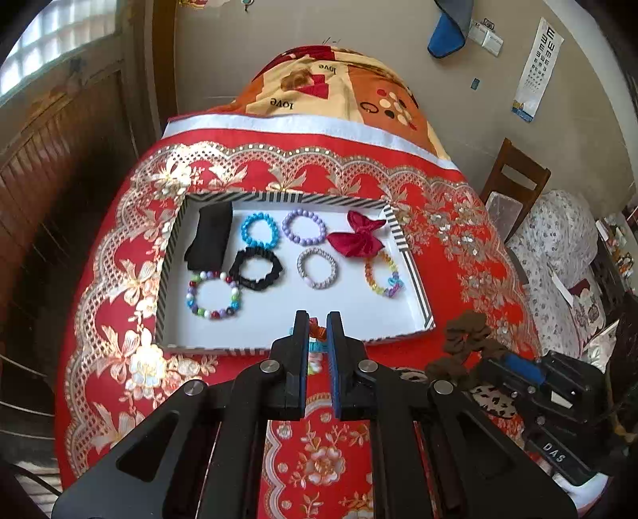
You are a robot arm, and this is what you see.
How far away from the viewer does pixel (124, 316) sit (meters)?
0.238 meters
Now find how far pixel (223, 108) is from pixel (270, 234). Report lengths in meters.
0.324 meters
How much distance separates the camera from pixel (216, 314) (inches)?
10.3 inches
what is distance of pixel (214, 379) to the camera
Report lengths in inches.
9.1 inches
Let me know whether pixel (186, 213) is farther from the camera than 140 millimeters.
yes
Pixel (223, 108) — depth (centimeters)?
42.5 centimeters
